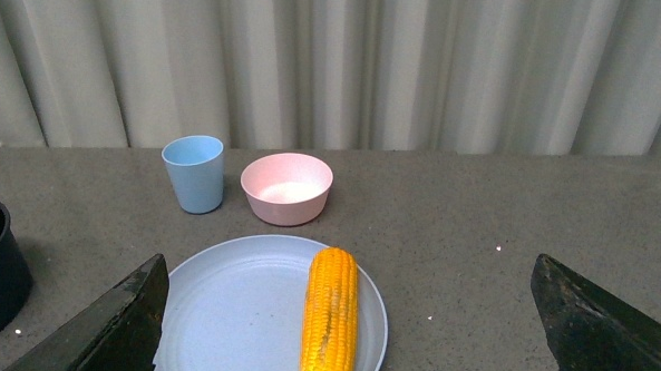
Depth-wise, along the approach, the corn @ (327, 329) lies in front of the fingers by 176 millimeters.
